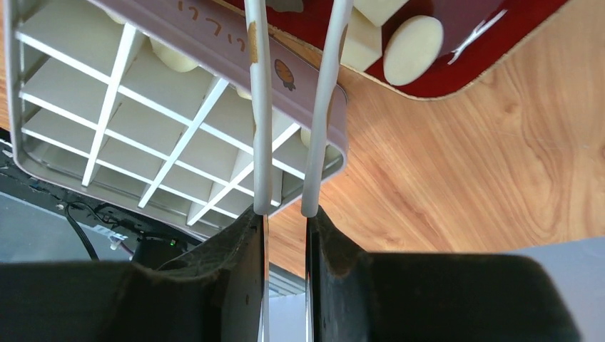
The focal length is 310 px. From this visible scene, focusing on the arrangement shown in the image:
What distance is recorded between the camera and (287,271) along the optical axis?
54.5cm

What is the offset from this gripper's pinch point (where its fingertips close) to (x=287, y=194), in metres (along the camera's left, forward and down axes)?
(0.004, 0.099, 0.003)

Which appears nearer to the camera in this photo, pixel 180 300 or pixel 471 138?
pixel 180 300

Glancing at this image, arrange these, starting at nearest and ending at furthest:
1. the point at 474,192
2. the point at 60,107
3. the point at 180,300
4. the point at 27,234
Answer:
the point at 180,300, the point at 60,107, the point at 474,192, the point at 27,234

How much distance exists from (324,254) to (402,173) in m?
0.23

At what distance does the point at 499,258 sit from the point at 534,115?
24.5 cm

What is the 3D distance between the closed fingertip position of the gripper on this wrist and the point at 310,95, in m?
0.07

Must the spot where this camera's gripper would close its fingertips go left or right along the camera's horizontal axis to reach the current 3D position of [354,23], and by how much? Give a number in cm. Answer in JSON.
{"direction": "right", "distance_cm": 3.3}

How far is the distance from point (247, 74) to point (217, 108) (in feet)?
0.14

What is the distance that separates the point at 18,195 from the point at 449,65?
0.49 meters

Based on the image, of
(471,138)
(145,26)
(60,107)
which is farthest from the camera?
(471,138)

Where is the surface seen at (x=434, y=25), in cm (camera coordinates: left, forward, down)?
(-7.0, 15.7, -7.5)

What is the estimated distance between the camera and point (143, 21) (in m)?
0.13

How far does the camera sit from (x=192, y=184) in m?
0.26

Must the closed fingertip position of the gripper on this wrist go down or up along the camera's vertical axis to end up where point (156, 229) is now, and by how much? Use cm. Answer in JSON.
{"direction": "down", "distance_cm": 6.5}

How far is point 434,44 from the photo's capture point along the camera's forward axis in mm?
163

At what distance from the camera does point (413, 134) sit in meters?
0.25

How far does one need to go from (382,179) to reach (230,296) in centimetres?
24.3

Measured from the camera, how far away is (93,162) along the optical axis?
22.1cm

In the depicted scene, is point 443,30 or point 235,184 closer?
point 443,30

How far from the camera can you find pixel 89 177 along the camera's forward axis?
23.8 cm

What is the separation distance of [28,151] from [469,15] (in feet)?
1.01

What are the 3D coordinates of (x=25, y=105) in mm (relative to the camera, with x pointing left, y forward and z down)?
(170, 189, -40)

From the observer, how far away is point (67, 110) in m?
0.18

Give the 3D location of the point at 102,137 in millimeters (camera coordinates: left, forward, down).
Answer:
(129, 198, -21)

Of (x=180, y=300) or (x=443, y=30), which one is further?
(x=443, y=30)

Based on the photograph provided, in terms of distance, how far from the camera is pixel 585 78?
195 millimetres
